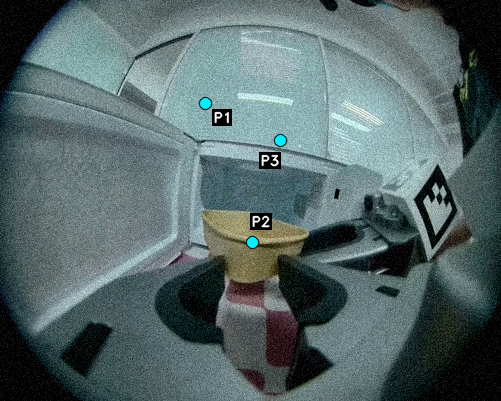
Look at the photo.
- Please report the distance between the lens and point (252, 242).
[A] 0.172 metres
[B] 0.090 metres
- B
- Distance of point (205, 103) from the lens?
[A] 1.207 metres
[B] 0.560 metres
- B
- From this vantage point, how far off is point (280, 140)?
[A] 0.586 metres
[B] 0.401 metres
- A
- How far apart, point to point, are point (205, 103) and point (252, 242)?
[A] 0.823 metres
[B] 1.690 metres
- A
